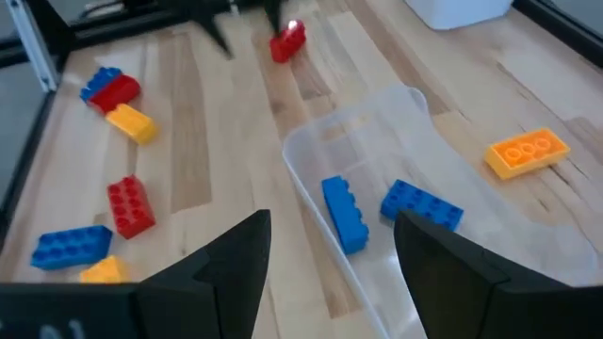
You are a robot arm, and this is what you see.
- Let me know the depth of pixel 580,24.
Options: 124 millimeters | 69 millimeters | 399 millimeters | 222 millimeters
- 399 millimeters
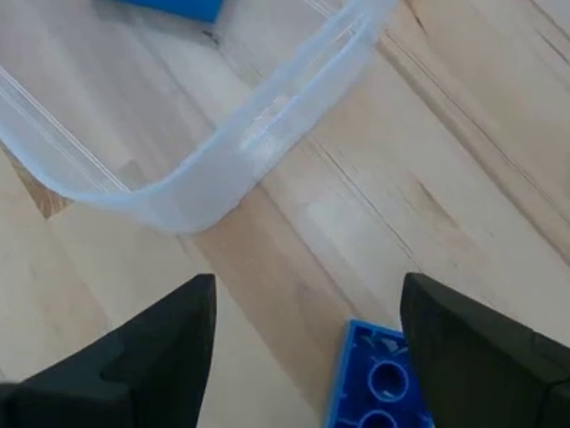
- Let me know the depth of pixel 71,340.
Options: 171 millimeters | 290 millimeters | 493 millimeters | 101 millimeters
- 171 millimeters
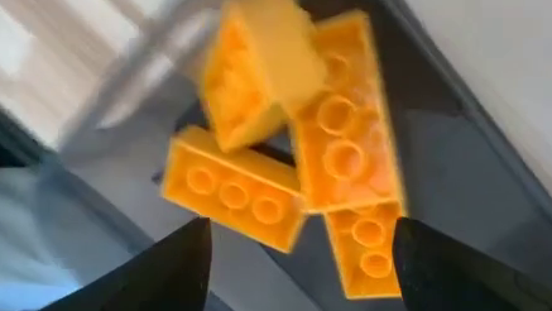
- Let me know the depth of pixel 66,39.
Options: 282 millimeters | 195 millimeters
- 195 millimeters
